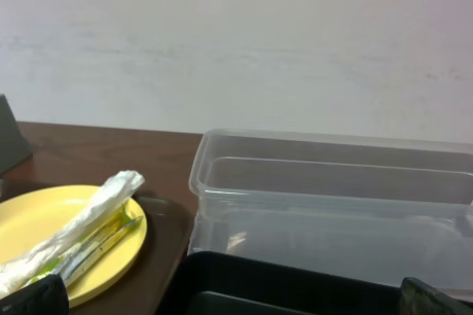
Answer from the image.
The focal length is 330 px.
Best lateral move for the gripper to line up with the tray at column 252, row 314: right.
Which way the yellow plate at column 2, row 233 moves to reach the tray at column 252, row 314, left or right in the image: right.
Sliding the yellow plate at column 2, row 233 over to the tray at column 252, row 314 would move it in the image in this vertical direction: down.
